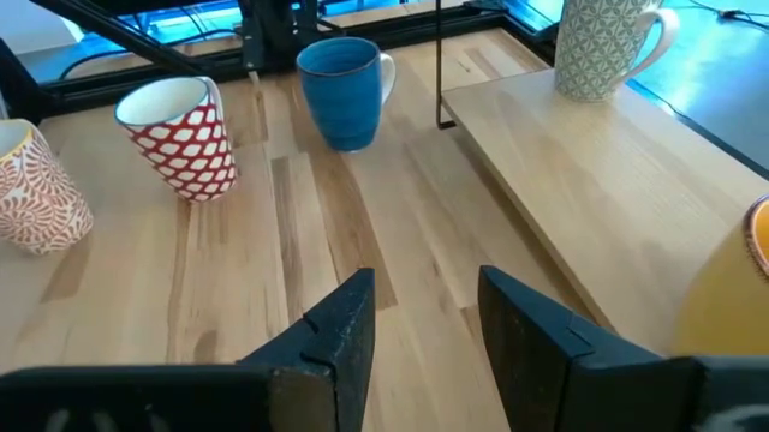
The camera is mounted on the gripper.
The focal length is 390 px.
Prompt: If you compare how far the round coffee mug located at (x=725, y=312) and the patterned white mug located at (x=604, y=24) are from the gripper's fingertips, which one is closer? Answer in JSON.
Response: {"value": "round coffee mug"}

Prompt: Would translating the gripper in the image's +x direction increase its horizontal distance from the blue mug located at (x=338, y=102)? Answer in JSON.
Response: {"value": true}

Prompt: Picture-wise, is the blue mug located at (x=338, y=102) up or down from the round coffee mug located at (x=725, y=312)? Answer in JSON.
Response: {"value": "up"}

Prompt: versus the blue mug located at (x=338, y=102), is the round coffee mug located at (x=725, y=312) farther or closer in camera depth? Answer in JSON.
Response: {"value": "closer"}

